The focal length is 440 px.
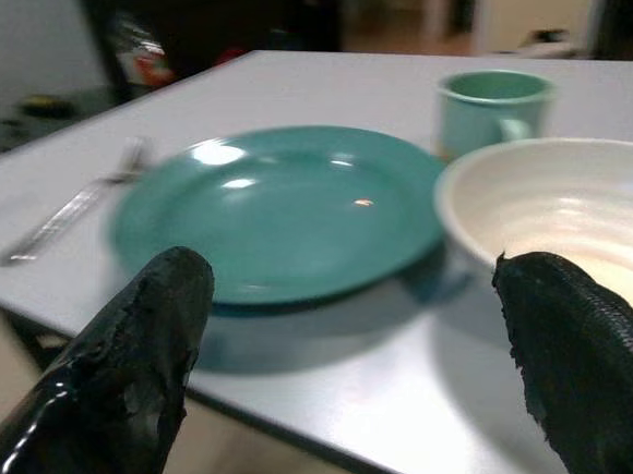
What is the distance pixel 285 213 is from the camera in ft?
1.021

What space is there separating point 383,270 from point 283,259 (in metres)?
0.074

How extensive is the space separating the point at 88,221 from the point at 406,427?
0.289m

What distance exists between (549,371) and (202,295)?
6.9 centimetres

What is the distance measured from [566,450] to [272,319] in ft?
0.559

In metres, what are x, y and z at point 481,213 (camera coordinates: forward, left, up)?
(0.228, -0.087, 0.012)

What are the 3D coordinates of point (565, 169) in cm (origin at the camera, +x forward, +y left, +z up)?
(24.0, -13.9, 3.8)

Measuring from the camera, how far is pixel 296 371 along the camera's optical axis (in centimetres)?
20.5

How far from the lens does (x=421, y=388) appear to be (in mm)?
190

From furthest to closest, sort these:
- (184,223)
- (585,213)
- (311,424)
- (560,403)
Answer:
(184,223) → (585,213) → (311,424) → (560,403)

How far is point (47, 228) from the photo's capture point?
0.349m

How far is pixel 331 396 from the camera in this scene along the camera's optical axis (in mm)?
194

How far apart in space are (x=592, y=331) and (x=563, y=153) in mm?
206

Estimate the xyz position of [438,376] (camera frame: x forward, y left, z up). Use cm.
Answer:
(19.4, -5.4, -6.2)

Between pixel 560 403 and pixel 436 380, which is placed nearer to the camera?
pixel 560 403

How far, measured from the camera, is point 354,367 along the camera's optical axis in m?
0.204

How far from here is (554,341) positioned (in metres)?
0.075

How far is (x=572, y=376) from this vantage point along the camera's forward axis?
2.78 inches

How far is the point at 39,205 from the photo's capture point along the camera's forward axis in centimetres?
38.4

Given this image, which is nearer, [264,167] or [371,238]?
[371,238]

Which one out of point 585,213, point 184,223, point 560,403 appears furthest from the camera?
point 184,223

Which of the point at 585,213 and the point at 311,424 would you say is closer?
the point at 311,424

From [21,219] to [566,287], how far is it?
411 millimetres
